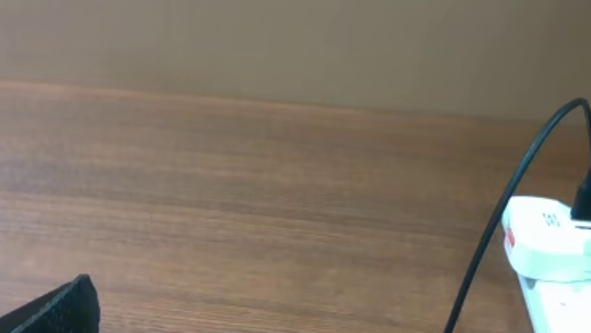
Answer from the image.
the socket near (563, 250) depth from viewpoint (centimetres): 32.5
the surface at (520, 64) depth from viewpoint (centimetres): 58.8
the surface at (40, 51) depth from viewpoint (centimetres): 66.7
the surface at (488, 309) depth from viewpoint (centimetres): 35.1
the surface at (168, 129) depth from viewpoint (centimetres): 57.9
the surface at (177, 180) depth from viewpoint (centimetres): 48.9
